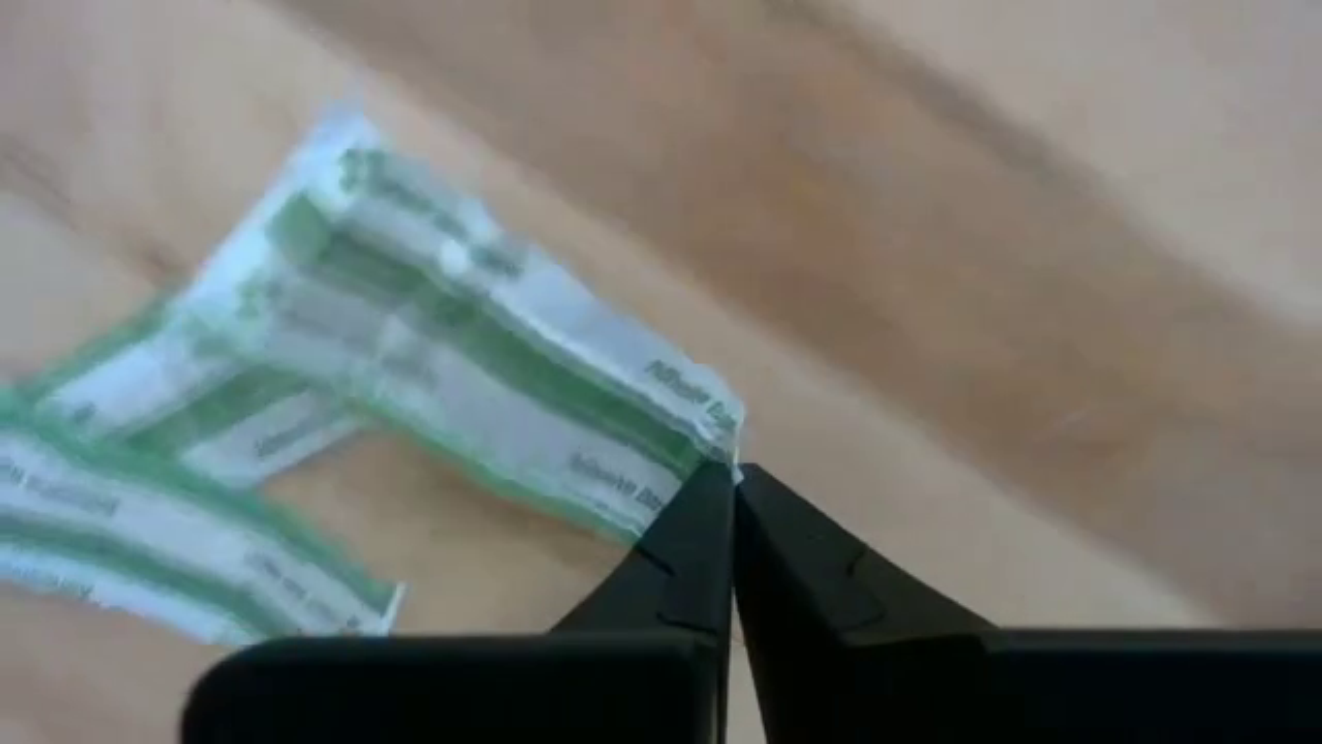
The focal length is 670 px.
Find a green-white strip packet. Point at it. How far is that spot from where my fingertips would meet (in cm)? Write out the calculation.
Where the fingertips would meet: at (738, 485), depth ~ 10.9 cm
Green-white strip packet: at (368, 288), depth ~ 10.9 cm
Ahead = object depth - fingertip depth = 10.9 - 10.9 = 0.0 cm
Right of the fingertips ~ -6.1 cm
Down from the fingertips ~ -3.2 cm
Straight-line distance = sqrt(ahead**2 + right**2 + down**2) = sqrt(0.0**2 + (-6.1)**2 + (-3.2)**2) = 6.9 cm
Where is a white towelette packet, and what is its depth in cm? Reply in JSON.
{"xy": [153, 391], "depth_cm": 11.6}
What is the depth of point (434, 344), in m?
0.111
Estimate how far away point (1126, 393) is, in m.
0.107
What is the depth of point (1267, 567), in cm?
11.1
